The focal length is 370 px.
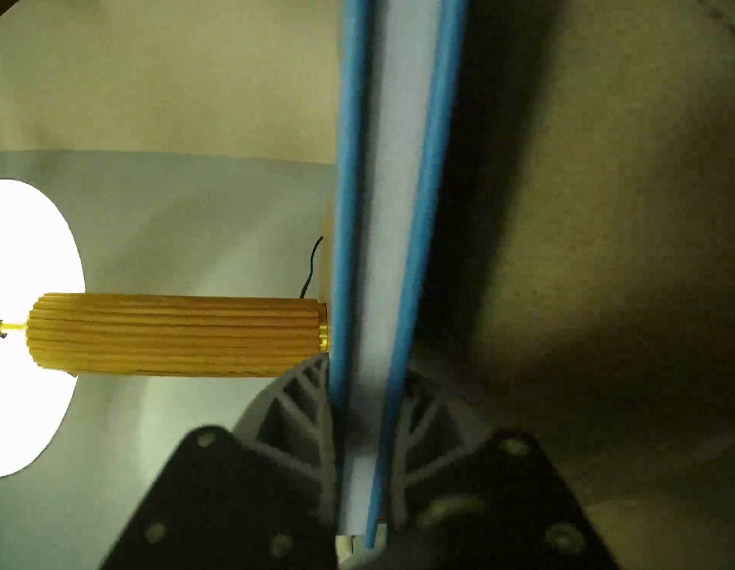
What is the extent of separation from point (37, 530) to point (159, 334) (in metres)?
0.61

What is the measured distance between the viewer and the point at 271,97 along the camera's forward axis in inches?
42.33

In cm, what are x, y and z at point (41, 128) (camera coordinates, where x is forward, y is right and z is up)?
(104.3, -110.9, 52.4)

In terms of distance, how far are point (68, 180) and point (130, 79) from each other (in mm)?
401

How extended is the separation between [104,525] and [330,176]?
3.807 ft

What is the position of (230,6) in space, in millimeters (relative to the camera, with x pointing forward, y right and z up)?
(829, -346, 707)

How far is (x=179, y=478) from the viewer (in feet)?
0.22

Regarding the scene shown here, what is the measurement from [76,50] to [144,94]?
0.764ft

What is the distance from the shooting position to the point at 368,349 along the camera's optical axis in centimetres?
9.9

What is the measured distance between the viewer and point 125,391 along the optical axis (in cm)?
78.7

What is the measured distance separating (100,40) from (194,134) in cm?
39.3

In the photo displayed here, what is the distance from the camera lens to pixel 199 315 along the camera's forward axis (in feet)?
1.66

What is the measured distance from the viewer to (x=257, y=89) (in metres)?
1.04

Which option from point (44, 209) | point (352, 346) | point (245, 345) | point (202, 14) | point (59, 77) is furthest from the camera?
point (59, 77)

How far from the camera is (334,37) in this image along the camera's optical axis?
933 mm

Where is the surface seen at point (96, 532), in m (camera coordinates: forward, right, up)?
(0.629, -0.542, -0.506)

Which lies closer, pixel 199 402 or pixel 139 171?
pixel 199 402

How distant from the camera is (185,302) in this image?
0.52 metres

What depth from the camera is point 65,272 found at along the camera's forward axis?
0.66 meters

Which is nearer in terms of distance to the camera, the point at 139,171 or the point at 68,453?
the point at 68,453

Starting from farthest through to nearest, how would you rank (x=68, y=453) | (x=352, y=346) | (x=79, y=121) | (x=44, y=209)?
1. (x=79, y=121)
2. (x=68, y=453)
3. (x=44, y=209)
4. (x=352, y=346)

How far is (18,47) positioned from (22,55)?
2.8 centimetres
